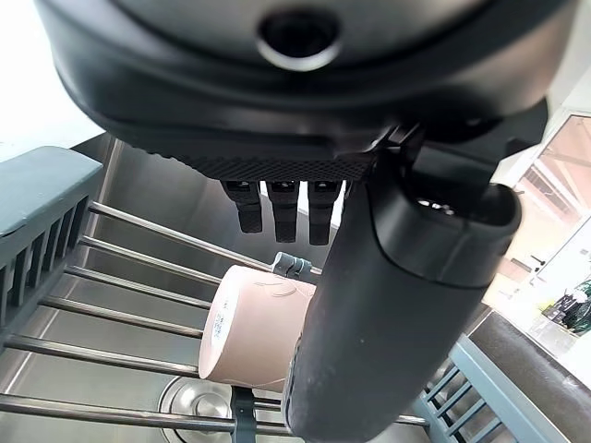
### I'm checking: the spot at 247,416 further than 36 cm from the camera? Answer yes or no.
No

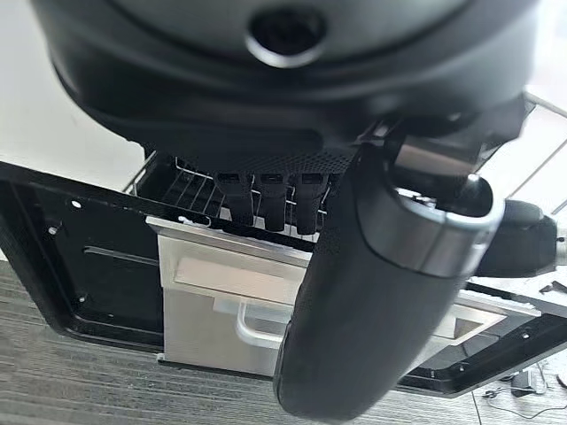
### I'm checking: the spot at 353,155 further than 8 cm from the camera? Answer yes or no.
No

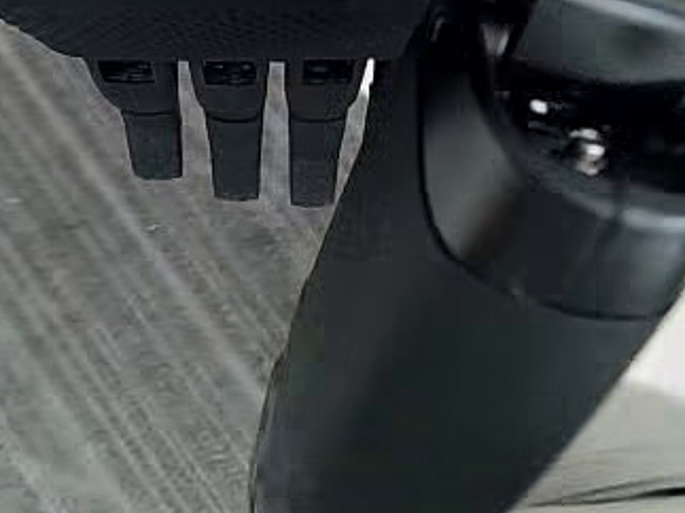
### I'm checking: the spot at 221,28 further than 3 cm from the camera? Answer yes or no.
Yes

